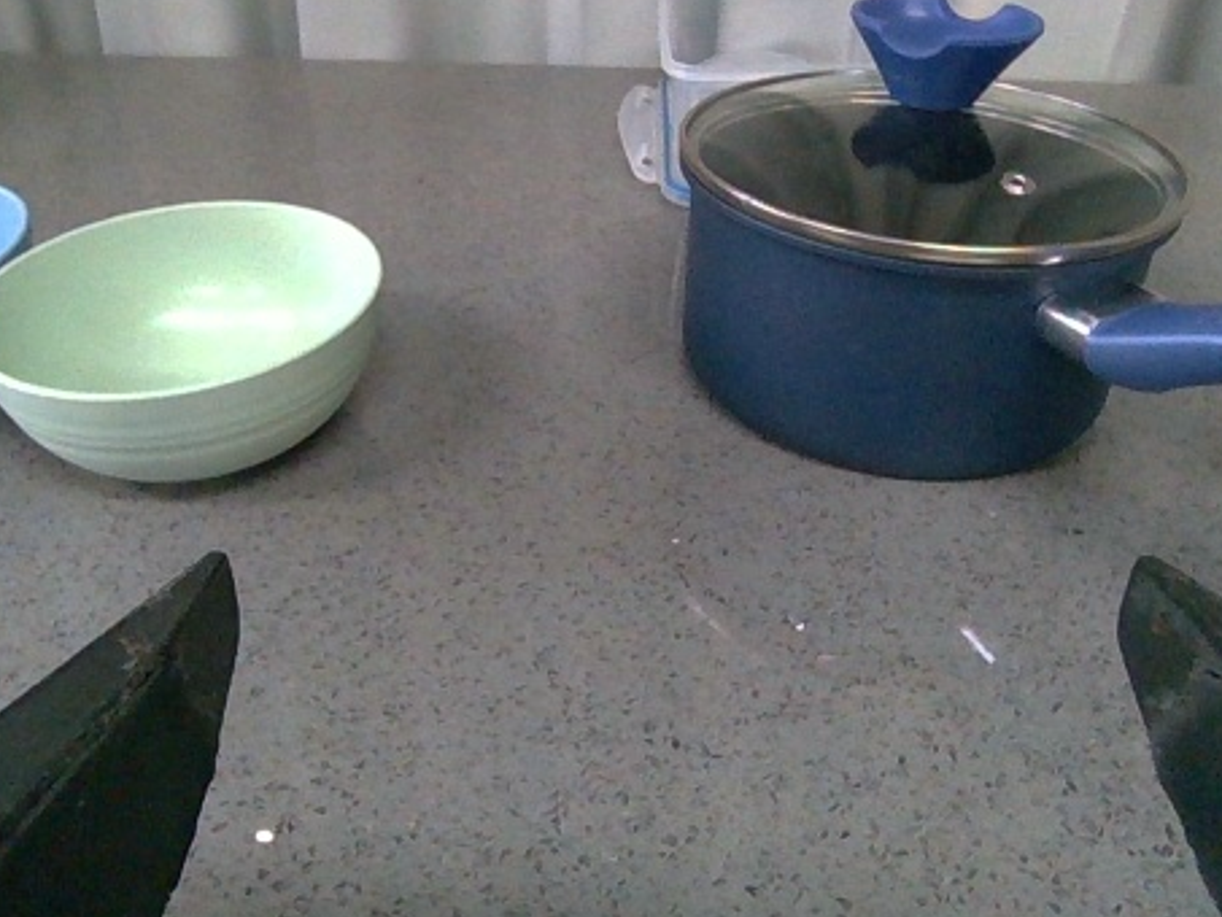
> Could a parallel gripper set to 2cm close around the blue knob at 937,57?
No
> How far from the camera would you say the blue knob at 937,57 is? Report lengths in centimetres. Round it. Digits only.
34
